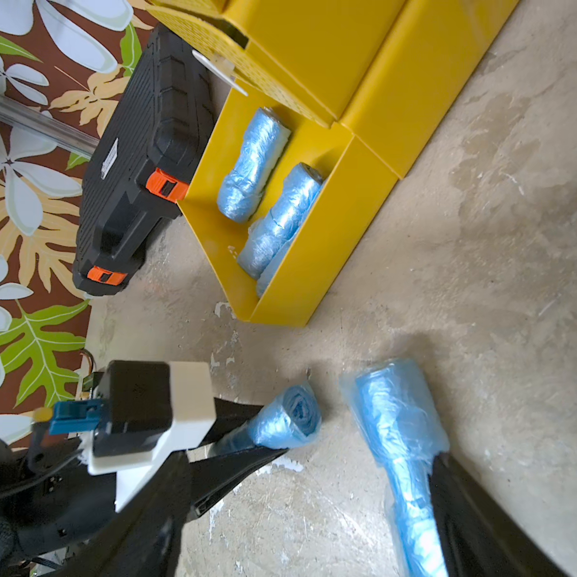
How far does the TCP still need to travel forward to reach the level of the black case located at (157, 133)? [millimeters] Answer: 360 millimeters.
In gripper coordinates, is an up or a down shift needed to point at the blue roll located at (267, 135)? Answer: Up.
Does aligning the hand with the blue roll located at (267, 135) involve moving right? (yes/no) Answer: No.
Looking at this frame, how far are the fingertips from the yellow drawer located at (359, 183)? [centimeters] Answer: 16.3 centimeters.
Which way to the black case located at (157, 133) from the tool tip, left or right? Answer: Left.
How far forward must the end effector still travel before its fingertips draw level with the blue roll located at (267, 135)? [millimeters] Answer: 273 millimeters.
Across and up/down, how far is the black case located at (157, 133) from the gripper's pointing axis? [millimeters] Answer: 184 millimeters left, then 69 millimeters up.
